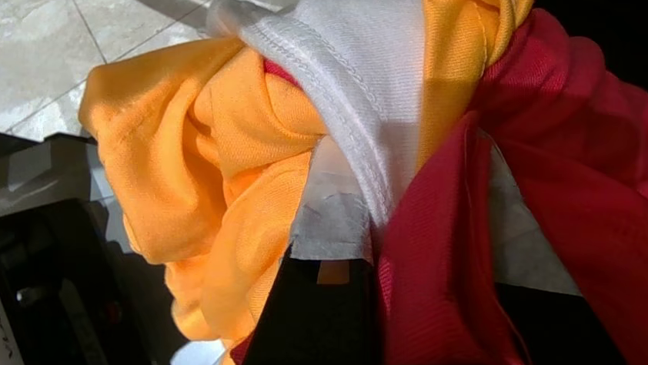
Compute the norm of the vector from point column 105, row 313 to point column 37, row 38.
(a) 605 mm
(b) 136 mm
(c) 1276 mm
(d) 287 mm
a
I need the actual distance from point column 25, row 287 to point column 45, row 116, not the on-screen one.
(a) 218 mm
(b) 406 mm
b
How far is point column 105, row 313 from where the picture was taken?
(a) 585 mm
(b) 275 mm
a
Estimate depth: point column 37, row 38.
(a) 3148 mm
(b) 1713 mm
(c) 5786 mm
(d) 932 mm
d
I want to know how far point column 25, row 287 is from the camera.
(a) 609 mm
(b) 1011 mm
a
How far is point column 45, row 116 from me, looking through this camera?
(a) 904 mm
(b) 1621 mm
a
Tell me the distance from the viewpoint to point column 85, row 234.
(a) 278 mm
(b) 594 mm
b
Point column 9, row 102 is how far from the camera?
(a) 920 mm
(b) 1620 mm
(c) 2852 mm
a
